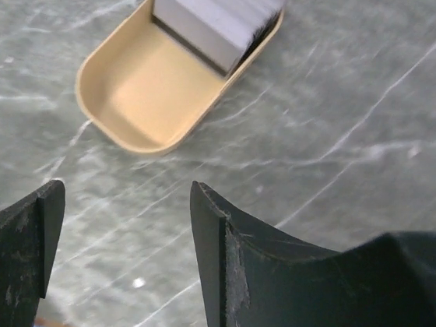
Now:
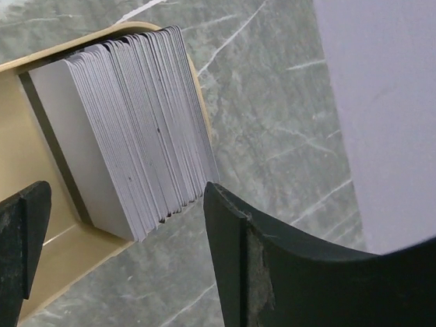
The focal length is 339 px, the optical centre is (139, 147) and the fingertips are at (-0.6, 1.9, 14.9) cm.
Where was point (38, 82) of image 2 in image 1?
[160, 13]
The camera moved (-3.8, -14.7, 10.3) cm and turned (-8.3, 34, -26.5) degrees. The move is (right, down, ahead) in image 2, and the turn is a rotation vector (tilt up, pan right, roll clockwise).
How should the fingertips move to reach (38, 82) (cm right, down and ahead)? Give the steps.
Match in image 1: (160, 13)
Lens distortion: small
With the camera's turn undone = (160, 13) rotated by (8.3, -34, 26.5) degrees = (29, -86)
Parallax in y = -86 − 82 = -168 px
Pixels from centre = -86 − 147 = -233 px
Depth = (focal length × move down − pixels from centre × move ahead) ÷ parallax = (339 × (-14.7) − (-233) × 10.3) ÷ (-168) = (-4983.3 − (-2399.9)) ÷ (-168) = -2583.4 ÷ (-168) = 15.4 cm
Right of the camera = (x − centre x) × depth ÷ focal length = (38 − 139) × 15.4 ÷ 339 = -4.6 cm
Down from the camera = (y − centre y) × depth ÷ focal length = (82 − 147) × 15.4 ÷ 339 = -3.0 cm
From the fingertips = (right, down, depth) − fingertips = (-4.6, -3.0, 15.4) − (-0.6, 1.9, 14.9) = (-4.0, -4.9, 0.5) cm
Between the fingers? no
